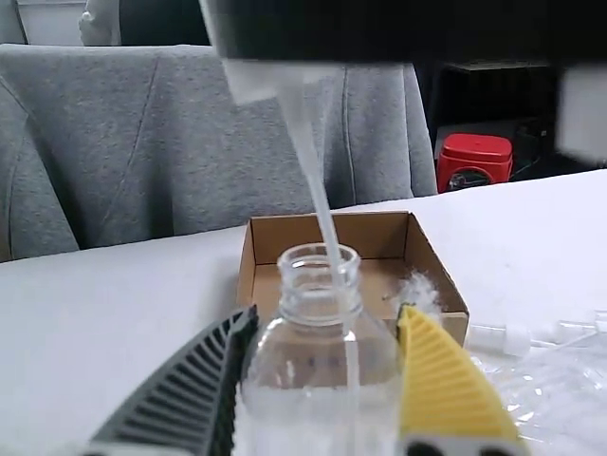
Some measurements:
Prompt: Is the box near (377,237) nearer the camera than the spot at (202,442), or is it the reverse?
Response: the spot at (202,442)

